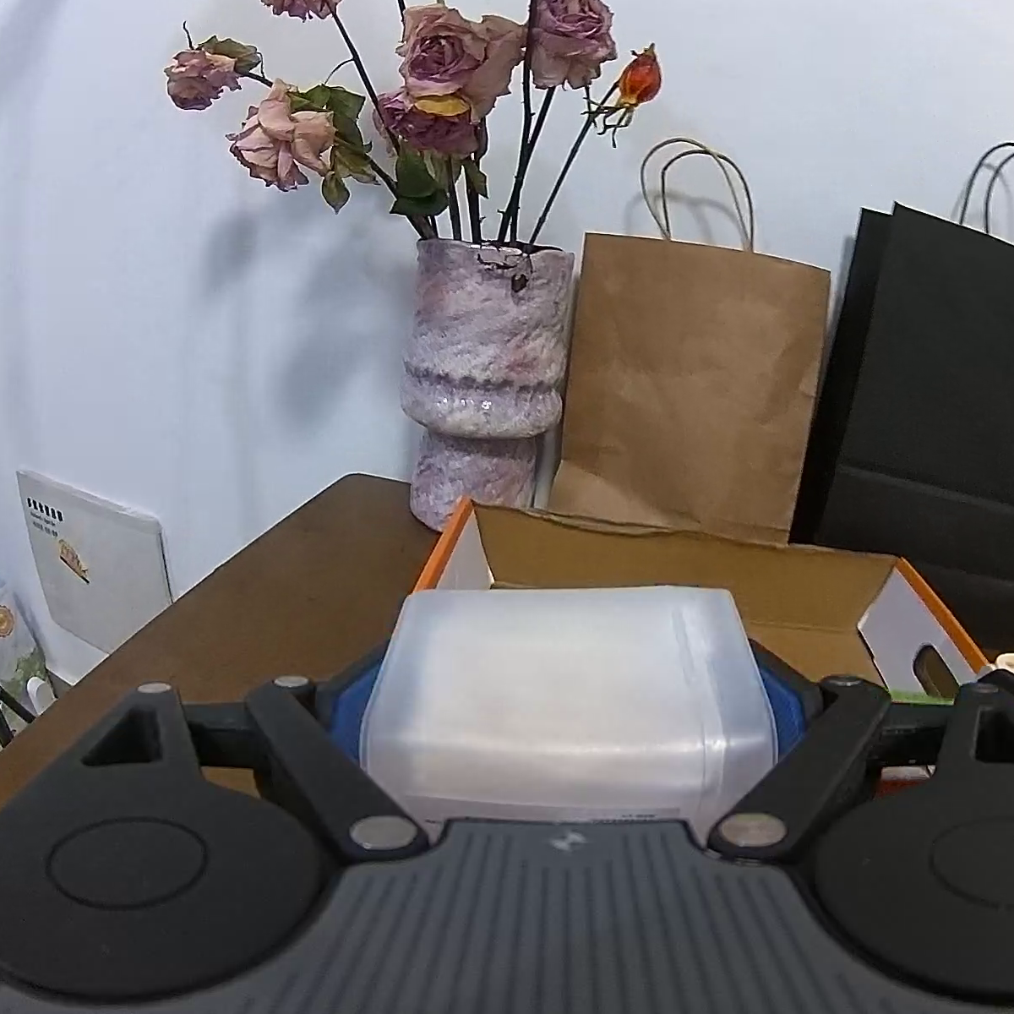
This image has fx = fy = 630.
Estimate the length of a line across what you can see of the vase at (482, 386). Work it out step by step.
Physical size ≈ 12.8 cm
Endpoints: (402, 380), (561, 393)
Apparent size = √((561 − 402)² + (393 − 380)²) = 160 px
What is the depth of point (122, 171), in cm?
58.4
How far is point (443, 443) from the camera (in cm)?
50.3
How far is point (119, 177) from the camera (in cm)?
58.6
